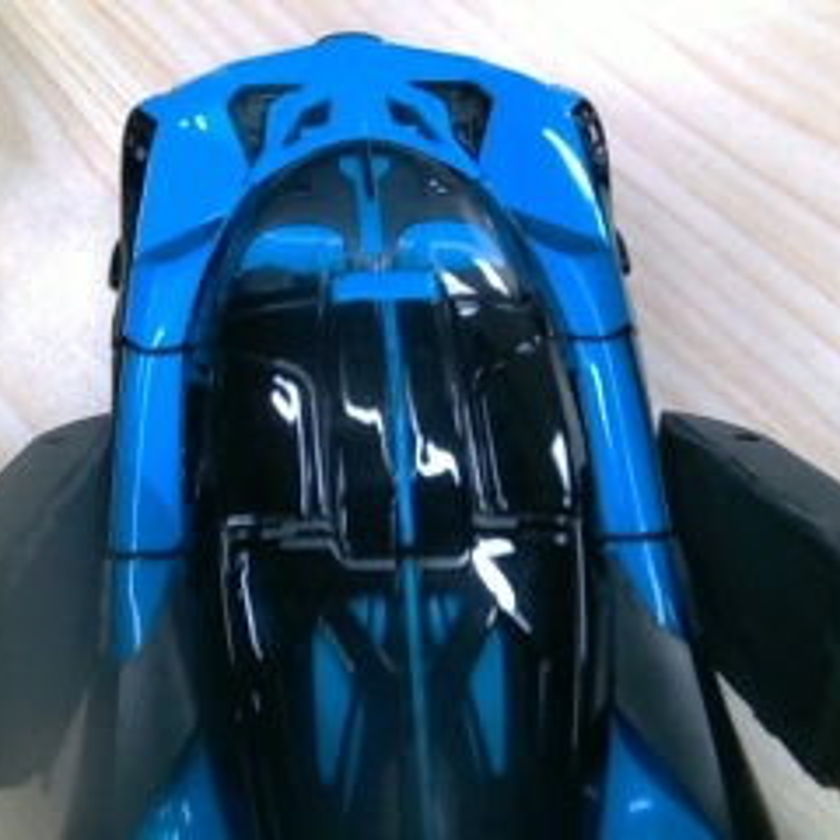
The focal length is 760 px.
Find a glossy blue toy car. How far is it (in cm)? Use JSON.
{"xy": [390, 509], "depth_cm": 6.3}
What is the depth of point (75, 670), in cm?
7.3
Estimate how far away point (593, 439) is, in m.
0.080
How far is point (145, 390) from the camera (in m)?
0.079
